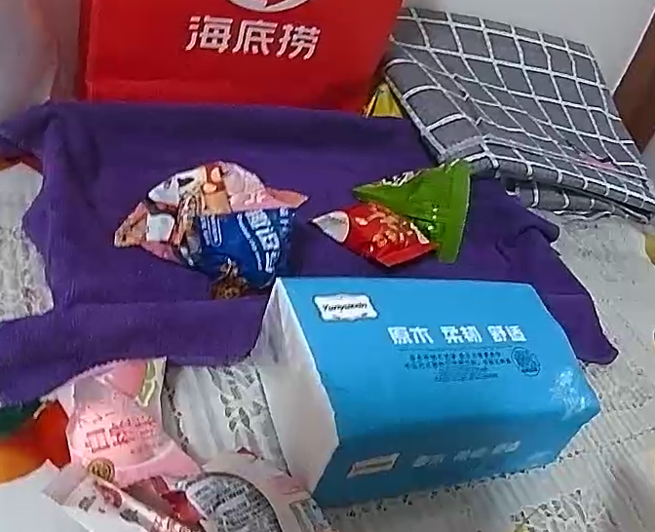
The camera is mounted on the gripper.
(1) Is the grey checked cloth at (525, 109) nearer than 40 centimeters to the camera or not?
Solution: no
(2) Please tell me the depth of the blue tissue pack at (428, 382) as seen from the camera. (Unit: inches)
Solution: From the lens, the blue tissue pack at (428, 382) is about 9.5 inches away.
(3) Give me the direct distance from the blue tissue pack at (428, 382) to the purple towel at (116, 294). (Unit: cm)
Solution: The distance of the blue tissue pack at (428, 382) from the purple towel at (116, 294) is about 14.8 centimeters.
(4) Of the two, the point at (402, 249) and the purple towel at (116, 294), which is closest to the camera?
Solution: The point at (402, 249) and the purple towel at (116, 294) differ in depth, and the closer of them is the purple towel at (116, 294).
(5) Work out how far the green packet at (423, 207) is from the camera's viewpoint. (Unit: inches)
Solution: From the lens, the green packet at (423, 207) is about 15.8 inches away.
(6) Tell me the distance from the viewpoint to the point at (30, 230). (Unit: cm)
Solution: In this image, the depth of the point at (30, 230) is roughly 31.3 centimeters.
